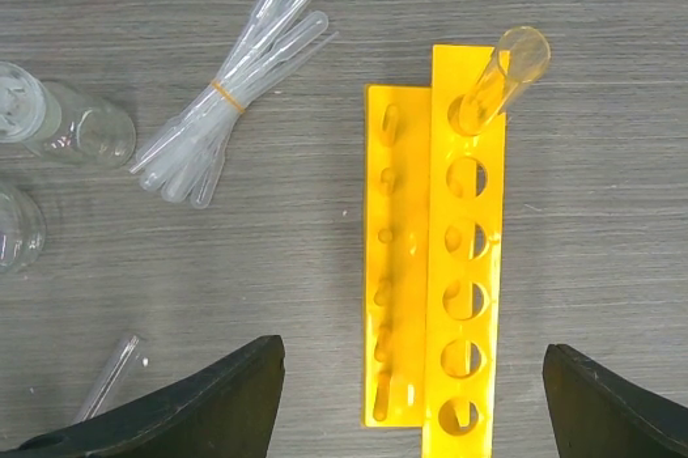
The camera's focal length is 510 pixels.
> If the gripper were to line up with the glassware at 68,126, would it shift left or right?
Pretty sure it's left.
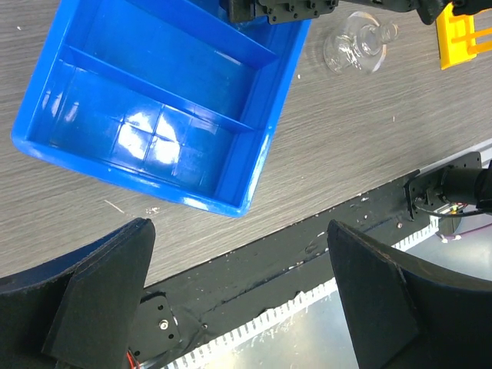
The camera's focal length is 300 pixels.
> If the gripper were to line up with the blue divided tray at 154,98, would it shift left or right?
Pretty sure it's left.
